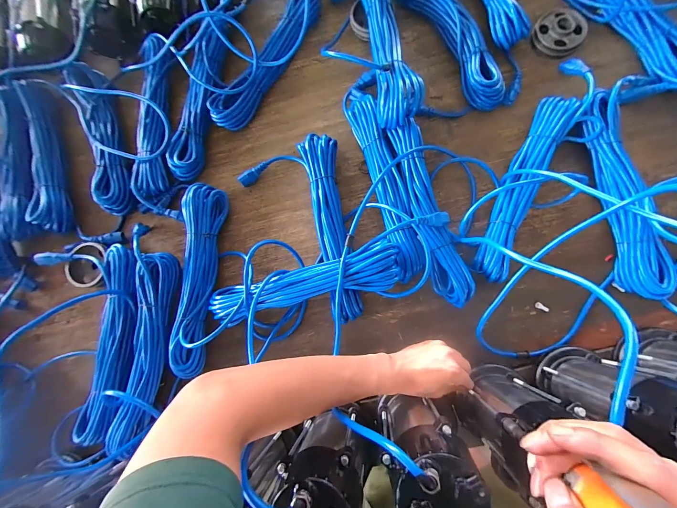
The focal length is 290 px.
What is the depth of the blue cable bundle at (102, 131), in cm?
59.9
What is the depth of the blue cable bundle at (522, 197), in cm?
50.2
